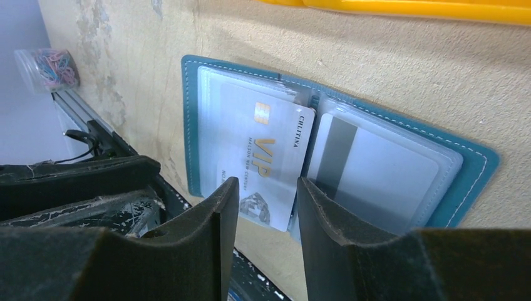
> If a pan meant to centre the orange three-compartment bin near [515, 14] went the right way but far too far, which edge of the view would the orange three-compartment bin near [515, 14] drift toward, right or left?
left
> Would the orange three-compartment bin near [515, 14] have to move leftward in the picture to reach its centre?
yes
